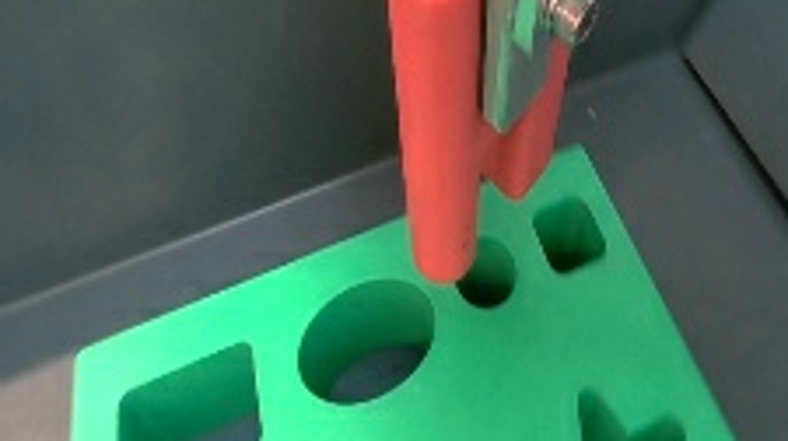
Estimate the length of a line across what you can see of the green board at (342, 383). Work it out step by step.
Physical size ≈ 24.1 cm
Endpoints: (78, 383), (702, 383)
Apparent size = 702 − 78 = 624 px
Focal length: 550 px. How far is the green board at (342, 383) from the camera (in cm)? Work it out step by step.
Distance = focal length × physical size / apparent size = 550 × 24.1 / 624 = 21.2 cm
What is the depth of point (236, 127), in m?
0.286
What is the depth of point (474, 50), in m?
0.122
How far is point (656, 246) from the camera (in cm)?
29.0
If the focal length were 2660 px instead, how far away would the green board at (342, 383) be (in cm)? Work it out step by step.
Distance = focal length × physical size / apparent size = 2660 × 24.1 / 624 = 102.7 cm
